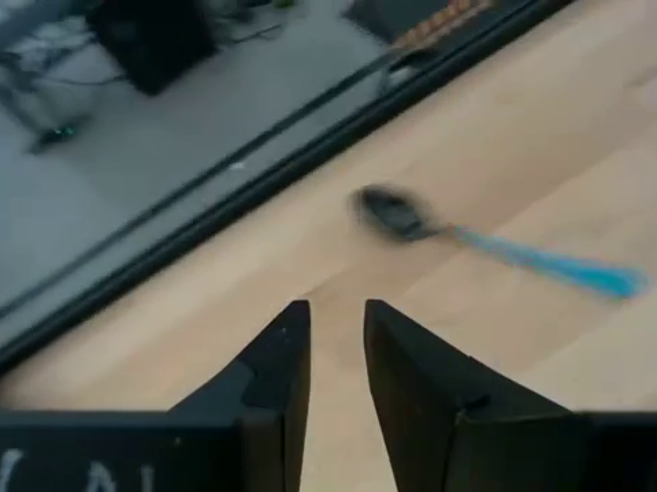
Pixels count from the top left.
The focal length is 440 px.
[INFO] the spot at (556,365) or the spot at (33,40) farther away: The spot at (33,40).
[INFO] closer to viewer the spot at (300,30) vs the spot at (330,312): The spot at (330,312).
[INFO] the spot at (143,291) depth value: 41 cm.
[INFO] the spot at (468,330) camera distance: 31 cm.
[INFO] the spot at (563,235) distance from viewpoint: 33 cm.
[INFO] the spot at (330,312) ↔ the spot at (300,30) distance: 209 cm.
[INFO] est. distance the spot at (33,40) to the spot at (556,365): 298 cm.
